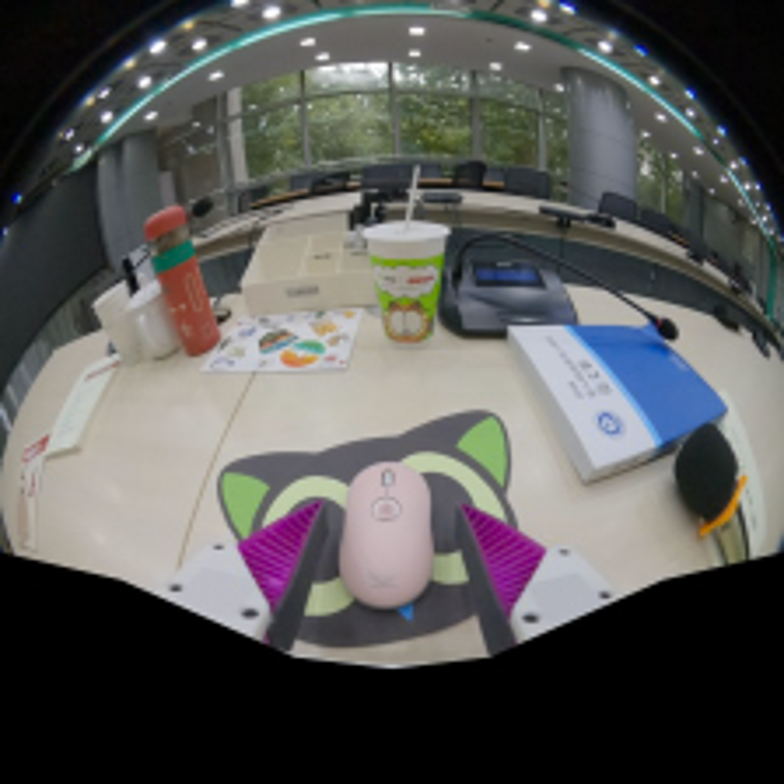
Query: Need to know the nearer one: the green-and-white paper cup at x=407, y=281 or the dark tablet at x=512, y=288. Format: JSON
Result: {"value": "green-and-white paper cup"}
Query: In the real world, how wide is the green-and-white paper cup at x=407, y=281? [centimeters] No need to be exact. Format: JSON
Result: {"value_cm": 6}
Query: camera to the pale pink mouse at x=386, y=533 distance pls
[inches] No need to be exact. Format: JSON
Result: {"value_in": 7}
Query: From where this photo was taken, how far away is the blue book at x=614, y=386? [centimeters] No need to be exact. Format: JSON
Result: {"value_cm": 25}
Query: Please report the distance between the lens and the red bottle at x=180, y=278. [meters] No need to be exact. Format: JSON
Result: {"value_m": 0.31}
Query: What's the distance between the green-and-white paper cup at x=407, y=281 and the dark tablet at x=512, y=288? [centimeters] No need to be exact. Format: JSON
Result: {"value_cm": 18}
